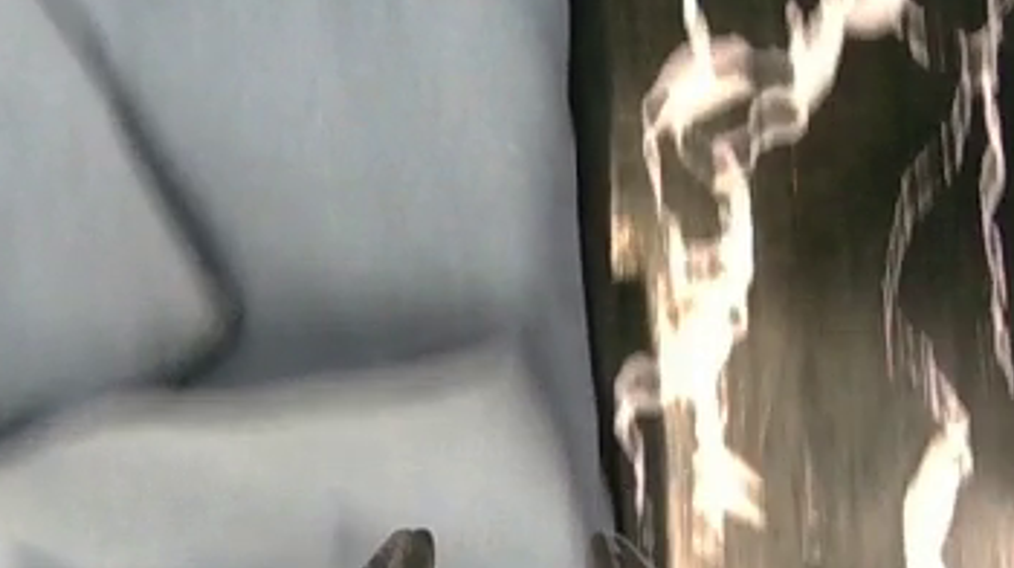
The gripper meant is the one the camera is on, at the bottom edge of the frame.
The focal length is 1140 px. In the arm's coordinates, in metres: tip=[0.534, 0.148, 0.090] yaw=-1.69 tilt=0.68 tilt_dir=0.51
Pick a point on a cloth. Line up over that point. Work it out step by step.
Cloth: at (137, 24)
Going straight down, the gripper lands at: (674, 400)
Offset right in the picture ≈ -0.113 m
Offset up in the picture ≈ 0.068 m
Picture right, in the arm's axes = (cos(yaw), sin(yaw)) = (cos(-1.69), sin(-1.69)) = (-0.119, -0.993)
Picture up, in the arm's axes = (-sin(yaw), cos(yaw)) = (0.993, -0.119)
Move = offset right * picture right + offset up * picture up = -0.113 * (-0.119, -0.993) + 0.068 * (0.993, -0.119) = (0.081, 0.104) m
Goal = tip + move = (0.534, 0.148) + (0.081, 0.104) = (0.615, 0.252) m
Length of the move = sqrt(0.081^2 + 0.104^2) = 0.132 m
Lined up to begin with (within 0.02 m)? 0.132 >= 0.02, so no
